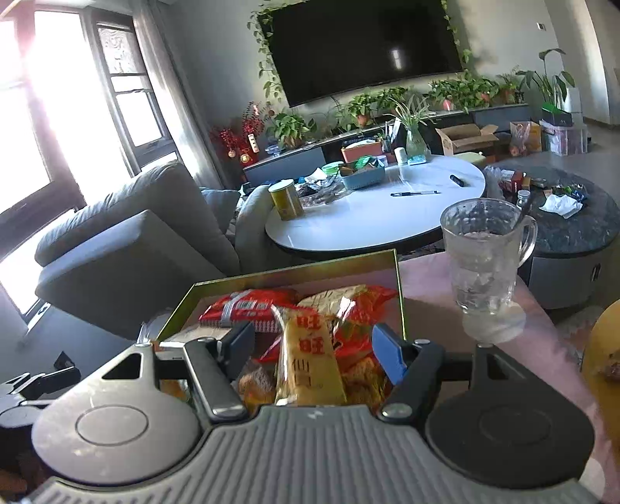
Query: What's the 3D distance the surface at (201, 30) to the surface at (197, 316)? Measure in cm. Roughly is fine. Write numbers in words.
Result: two hundred fifty-nine centimetres
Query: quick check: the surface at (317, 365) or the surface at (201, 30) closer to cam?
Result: the surface at (317, 365)
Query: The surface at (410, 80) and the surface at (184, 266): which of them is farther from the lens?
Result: the surface at (410, 80)
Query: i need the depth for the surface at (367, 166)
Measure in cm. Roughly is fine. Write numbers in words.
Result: ninety-seven centimetres
